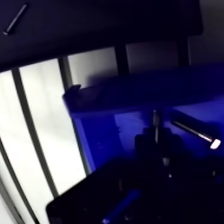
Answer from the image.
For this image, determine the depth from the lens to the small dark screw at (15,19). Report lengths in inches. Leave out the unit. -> 6.6
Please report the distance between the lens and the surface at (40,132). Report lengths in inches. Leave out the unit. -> 8.7
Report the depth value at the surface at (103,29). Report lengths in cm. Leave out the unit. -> 16.9
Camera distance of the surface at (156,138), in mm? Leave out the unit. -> 164
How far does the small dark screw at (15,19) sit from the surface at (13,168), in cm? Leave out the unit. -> 16.9
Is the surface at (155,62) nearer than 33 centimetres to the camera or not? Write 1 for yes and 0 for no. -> 1
